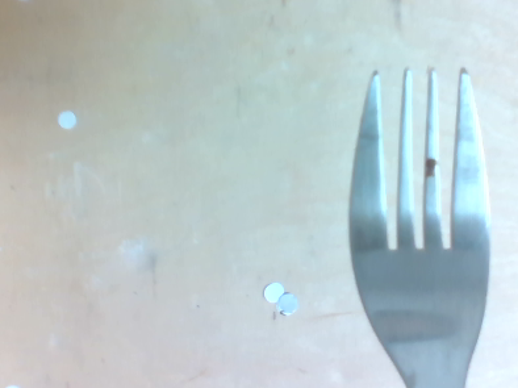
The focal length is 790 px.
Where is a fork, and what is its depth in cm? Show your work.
Pixel: (422, 296)
Endpoints: (353, 253), (488, 253)
Apparent size = 488 - 353 = 135 px
Actual size ≈ 5.7 cm
Depth = focal length × actual size / apparent size = 790 × 5.7 / 135 = 33.4 cm
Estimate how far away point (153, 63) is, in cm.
35.7
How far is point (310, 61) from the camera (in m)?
0.354
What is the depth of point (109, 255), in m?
0.347
